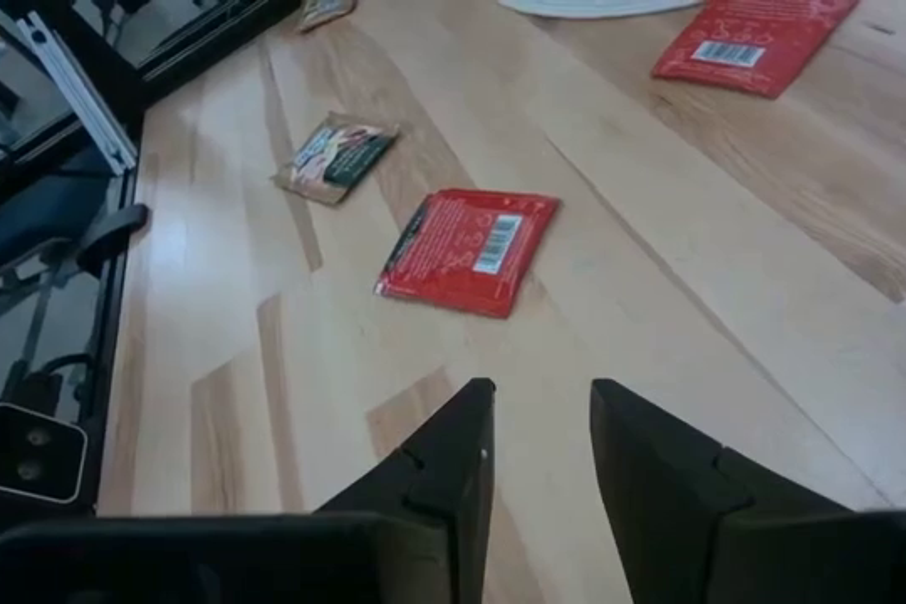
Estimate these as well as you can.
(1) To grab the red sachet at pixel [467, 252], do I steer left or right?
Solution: left
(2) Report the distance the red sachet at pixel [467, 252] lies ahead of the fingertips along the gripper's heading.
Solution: 14.1 centimetres
